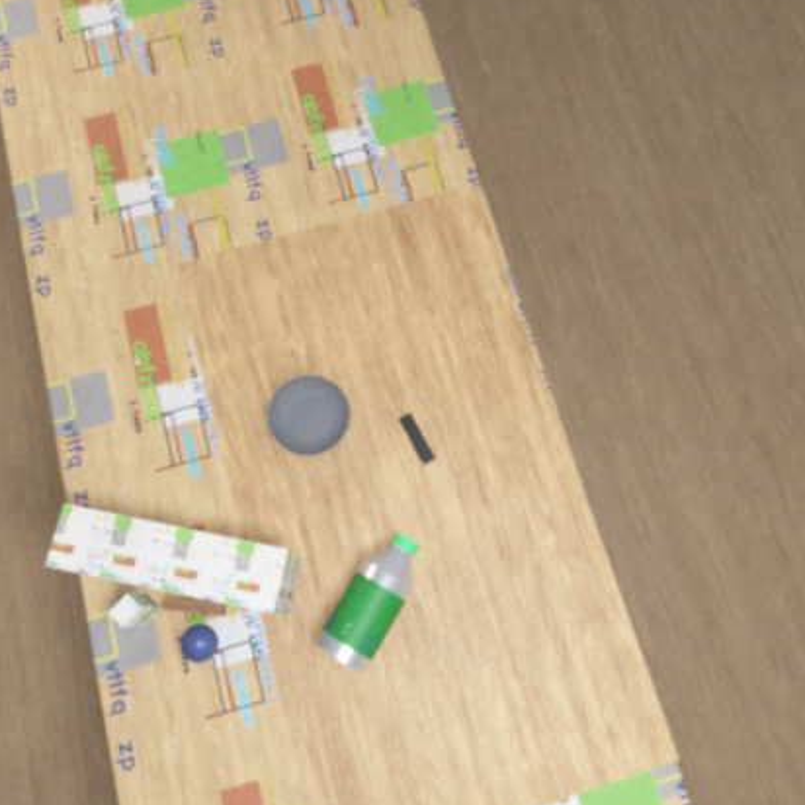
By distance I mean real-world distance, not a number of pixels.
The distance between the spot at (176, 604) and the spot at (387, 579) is 23.4 centimetres.
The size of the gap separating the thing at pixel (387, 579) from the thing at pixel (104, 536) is 4.0 centimetres.
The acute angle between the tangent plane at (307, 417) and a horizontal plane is 0 deg.
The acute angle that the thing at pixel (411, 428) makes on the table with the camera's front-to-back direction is 28 deg.
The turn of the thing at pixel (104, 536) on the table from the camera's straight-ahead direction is 79 deg.
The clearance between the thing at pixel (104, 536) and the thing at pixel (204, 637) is 2.8 centimetres.
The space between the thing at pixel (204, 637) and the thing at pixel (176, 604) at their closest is 1.0 centimetres.
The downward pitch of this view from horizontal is 76 deg.
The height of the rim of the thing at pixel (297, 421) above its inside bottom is 2.1 centimetres.
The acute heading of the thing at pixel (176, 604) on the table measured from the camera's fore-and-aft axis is 84 deg.
